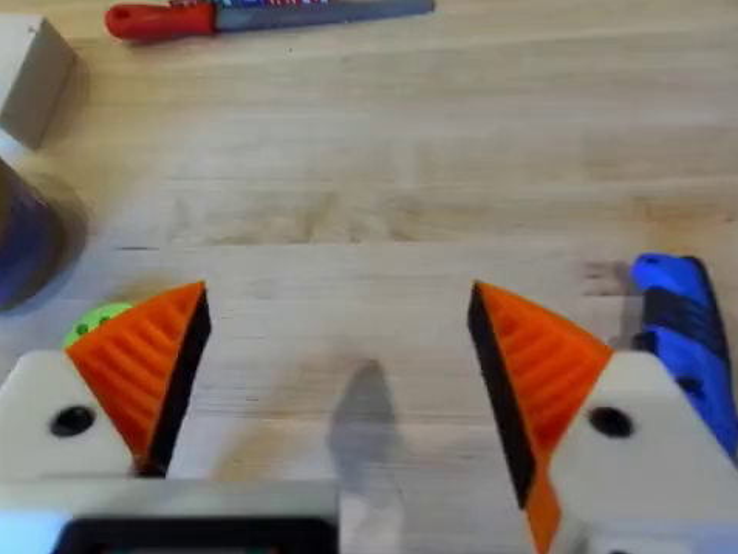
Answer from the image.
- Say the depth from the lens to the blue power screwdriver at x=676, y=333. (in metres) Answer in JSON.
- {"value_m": 0.370}
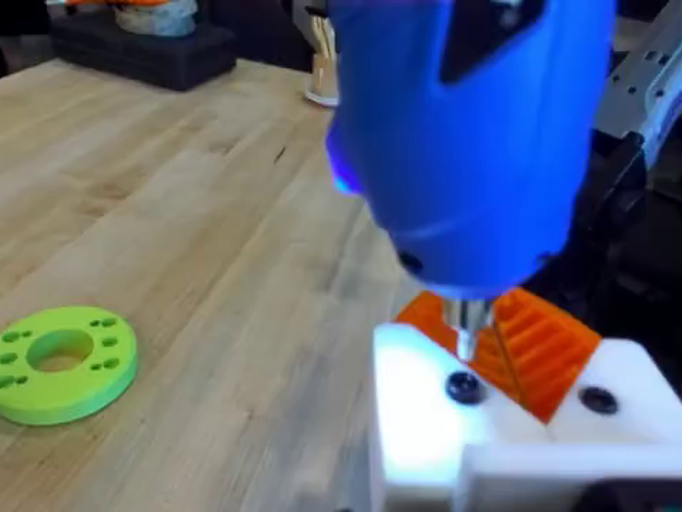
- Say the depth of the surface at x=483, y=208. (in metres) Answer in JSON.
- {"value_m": 0.086}
